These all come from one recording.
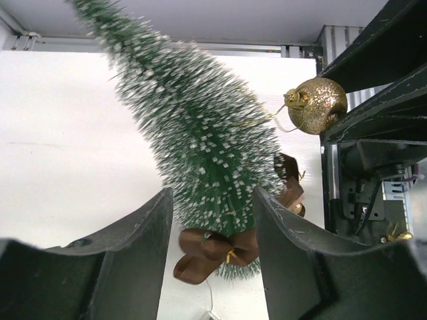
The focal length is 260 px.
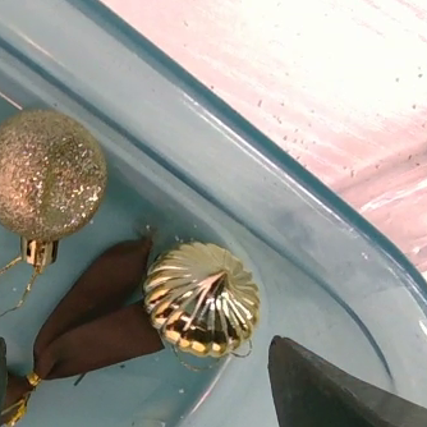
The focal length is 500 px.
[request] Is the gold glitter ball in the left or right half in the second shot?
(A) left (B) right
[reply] (A)
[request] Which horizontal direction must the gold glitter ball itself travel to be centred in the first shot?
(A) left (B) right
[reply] (A)
